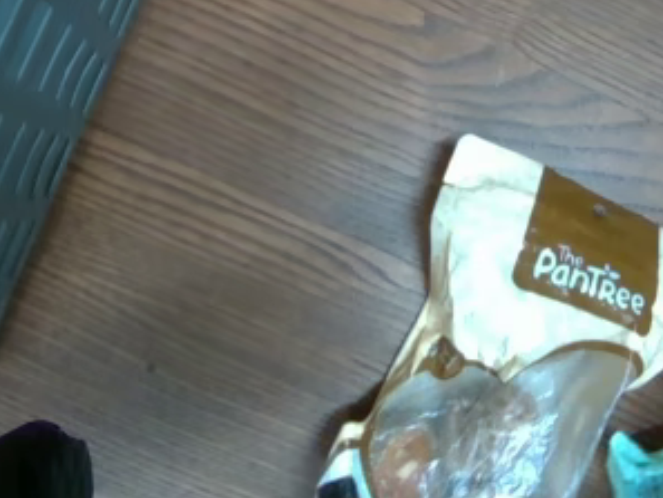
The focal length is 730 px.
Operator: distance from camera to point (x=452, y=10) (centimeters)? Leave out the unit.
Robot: 37.0
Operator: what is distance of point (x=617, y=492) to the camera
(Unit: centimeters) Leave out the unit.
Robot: 36.0
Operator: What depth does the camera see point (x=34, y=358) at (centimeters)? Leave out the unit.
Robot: 37.4
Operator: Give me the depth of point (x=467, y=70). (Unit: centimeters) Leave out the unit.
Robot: 37.0
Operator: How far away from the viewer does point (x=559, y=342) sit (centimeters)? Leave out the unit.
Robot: 32.8
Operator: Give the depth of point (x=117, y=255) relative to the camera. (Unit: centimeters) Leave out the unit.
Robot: 37.3
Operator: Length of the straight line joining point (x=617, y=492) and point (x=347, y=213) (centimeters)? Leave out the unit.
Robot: 19.8
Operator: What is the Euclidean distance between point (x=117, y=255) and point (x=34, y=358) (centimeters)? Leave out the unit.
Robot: 6.2
